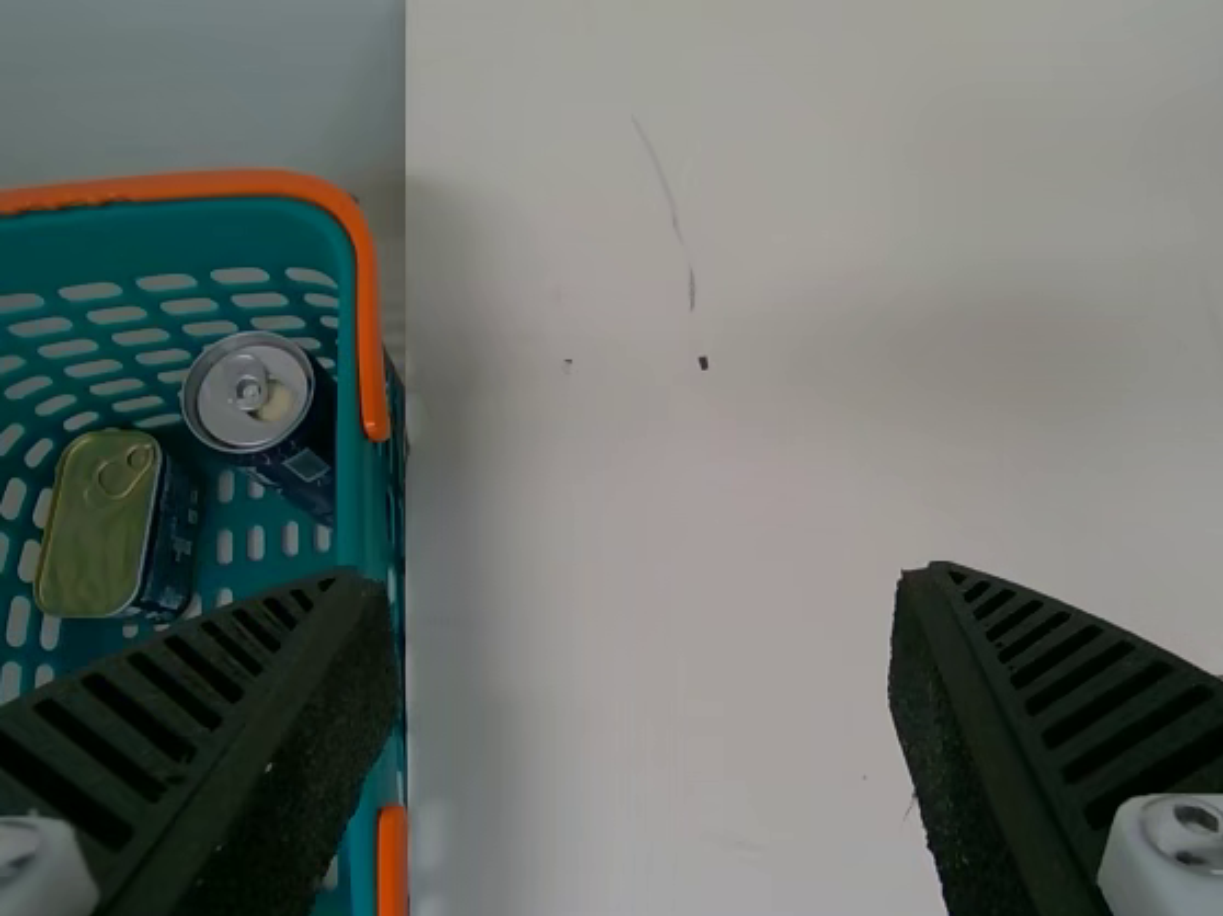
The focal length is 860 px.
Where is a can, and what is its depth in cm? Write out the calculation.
Position in the image: (255, 395)
Edge pixels: (243, 472), (315, 362)
Size in pixels = √((315 - 243)² + (472 - 362)²) = 131 px
True size ≈ 5.5 cm
Distance from the camera = focal length · true size / size in pixels = 860 · 5.5 / 131 = 36.1 cm
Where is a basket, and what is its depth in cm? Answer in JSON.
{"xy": [123, 272], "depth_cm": 37.3}
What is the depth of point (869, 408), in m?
0.365
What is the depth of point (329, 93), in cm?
48.0
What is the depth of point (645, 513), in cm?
35.1
